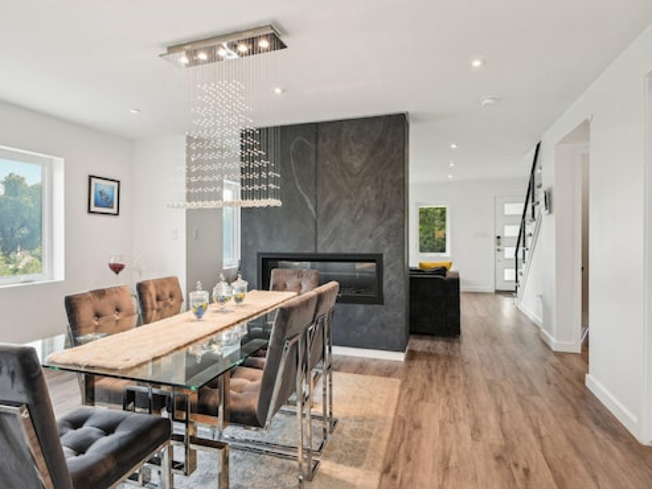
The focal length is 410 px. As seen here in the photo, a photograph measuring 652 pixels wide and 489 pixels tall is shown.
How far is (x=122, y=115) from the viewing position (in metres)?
4.04

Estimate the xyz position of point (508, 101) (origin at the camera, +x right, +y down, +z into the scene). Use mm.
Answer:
(1700, -1349, 3913)

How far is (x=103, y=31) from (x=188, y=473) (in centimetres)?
248

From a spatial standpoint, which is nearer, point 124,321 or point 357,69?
point 124,321

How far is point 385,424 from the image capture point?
2.78 metres

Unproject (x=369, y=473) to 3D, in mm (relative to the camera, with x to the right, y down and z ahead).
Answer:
(224, 1208, 2202)

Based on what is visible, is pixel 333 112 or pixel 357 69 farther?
pixel 333 112

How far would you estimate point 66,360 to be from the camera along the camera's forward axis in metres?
1.65

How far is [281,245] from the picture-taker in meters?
4.70

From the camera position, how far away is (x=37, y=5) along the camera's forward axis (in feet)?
6.76

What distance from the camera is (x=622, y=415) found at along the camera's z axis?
9.46 feet

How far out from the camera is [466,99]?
3.84 metres

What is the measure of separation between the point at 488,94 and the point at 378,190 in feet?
4.36

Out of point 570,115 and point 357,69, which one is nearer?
point 357,69

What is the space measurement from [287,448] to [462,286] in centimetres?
789

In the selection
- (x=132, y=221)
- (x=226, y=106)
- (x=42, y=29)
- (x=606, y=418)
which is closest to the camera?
(x=42, y=29)

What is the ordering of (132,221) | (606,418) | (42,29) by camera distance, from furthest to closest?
(132,221)
(606,418)
(42,29)

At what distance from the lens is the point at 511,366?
4101 mm

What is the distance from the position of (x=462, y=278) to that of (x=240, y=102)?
24.5ft

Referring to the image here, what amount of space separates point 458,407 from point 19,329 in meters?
3.89

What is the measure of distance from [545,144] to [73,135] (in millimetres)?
5540

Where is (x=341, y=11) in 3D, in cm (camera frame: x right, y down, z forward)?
(8, -129, 223)

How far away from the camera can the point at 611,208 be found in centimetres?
307
